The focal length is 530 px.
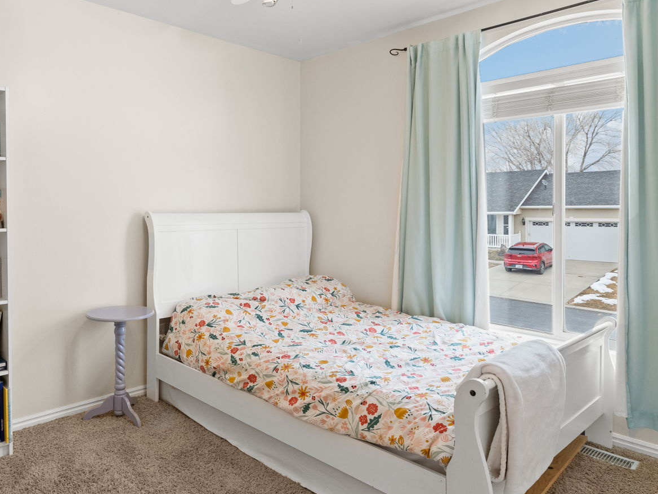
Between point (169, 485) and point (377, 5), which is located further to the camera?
point (377, 5)

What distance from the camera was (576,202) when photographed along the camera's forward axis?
3271 mm

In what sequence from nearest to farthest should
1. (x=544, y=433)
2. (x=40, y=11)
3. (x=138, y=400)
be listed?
(x=544, y=433)
(x=40, y=11)
(x=138, y=400)

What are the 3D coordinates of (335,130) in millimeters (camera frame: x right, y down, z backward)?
(33, -944, -4215)

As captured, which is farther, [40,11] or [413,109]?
[413,109]

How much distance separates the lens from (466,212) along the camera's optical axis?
345 centimetres

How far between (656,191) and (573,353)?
37.5 inches

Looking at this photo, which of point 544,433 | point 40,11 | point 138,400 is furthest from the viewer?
point 138,400

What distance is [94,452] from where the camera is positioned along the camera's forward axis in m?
2.62

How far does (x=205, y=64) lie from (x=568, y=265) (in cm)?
272

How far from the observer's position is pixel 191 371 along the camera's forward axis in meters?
2.99

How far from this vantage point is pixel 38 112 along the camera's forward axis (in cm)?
278

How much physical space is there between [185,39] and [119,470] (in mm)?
2754

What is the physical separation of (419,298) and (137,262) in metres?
1.90

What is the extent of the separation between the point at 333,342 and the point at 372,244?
48.8 inches

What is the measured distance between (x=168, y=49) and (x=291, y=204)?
1.63 metres

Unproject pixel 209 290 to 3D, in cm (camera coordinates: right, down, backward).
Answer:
(-84, 29, -357)

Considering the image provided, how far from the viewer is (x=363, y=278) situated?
411 cm

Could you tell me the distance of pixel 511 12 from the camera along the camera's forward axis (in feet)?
10.7

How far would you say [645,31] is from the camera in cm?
279

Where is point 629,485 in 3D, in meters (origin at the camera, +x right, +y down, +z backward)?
(1.32, 1.06, -2.68)

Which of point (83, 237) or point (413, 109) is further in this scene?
point (413, 109)

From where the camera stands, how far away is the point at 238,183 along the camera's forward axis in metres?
3.99
